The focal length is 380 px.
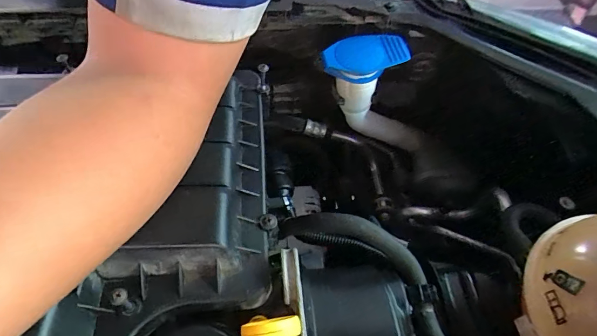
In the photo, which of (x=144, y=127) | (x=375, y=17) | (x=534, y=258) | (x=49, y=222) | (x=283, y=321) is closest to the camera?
(x=49, y=222)

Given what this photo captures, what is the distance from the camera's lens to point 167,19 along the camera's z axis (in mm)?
189

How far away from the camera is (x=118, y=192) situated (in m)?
0.185

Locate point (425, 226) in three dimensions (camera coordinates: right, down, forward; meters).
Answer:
(0.177, 0.081, 0.537)

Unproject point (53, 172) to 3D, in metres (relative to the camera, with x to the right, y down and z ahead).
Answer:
(-0.108, 0.002, 0.170)

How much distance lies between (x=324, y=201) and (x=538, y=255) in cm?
30.5

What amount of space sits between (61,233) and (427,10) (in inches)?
20.96

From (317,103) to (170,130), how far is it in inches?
16.21

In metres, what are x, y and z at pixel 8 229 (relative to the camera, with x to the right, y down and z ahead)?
(-0.119, 0.025, 0.158)

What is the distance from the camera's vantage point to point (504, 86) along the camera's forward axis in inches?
20.34

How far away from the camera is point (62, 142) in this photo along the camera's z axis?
0.573 feet

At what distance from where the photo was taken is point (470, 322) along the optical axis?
362 mm

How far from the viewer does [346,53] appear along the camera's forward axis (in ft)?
1.478

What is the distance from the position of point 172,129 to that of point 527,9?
2.250 metres

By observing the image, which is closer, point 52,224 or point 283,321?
point 52,224

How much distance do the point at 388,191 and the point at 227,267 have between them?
42.4 cm

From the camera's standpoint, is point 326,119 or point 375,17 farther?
point 326,119

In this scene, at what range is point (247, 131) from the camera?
323 mm

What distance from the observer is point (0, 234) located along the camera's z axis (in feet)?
0.512

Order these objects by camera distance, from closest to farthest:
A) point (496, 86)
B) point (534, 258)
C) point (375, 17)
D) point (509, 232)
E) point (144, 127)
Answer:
point (144, 127) < point (534, 258) < point (509, 232) < point (375, 17) < point (496, 86)

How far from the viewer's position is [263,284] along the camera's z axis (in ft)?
0.811

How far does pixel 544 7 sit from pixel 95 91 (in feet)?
7.859

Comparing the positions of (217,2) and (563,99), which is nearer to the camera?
(217,2)
